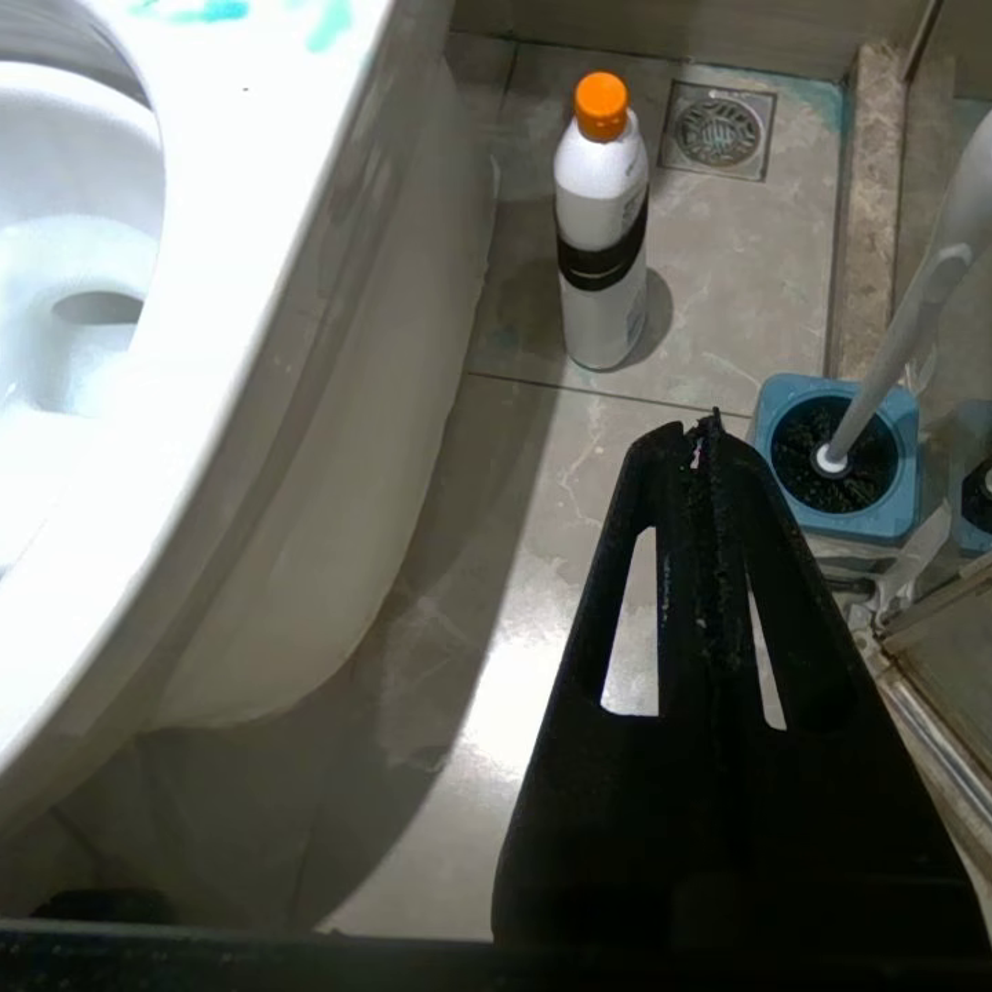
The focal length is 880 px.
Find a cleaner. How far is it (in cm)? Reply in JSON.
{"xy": [601, 228], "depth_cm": 57.2}
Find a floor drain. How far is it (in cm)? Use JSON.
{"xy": [718, 130], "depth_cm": 84.2}
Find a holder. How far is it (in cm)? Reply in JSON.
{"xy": [837, 460], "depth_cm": 56.2}
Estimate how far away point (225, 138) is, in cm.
33.8
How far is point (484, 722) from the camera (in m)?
0.661
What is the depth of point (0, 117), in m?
0.431
